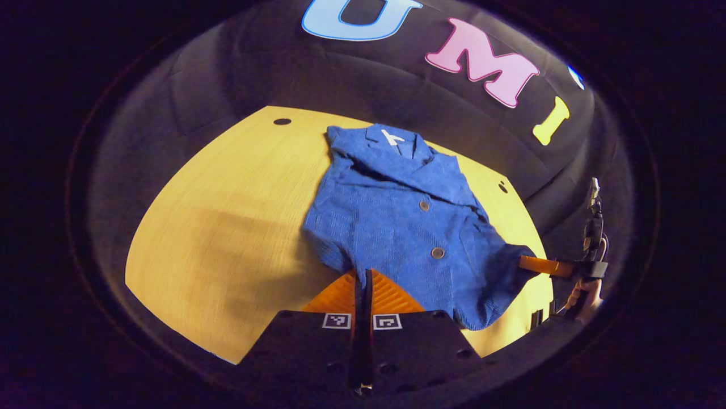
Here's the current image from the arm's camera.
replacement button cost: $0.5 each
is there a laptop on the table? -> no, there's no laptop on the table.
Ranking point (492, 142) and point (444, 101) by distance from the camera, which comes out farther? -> point (492, 142)
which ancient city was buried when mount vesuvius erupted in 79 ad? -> pompeii
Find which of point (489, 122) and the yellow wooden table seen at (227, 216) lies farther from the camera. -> point (489, 122)
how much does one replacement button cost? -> one replacement button costs $0.5.
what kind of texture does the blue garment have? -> it has a ribbed texture, like corduroy.
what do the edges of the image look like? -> they're very dark, with the scene showing inside a rounded fisheye view.
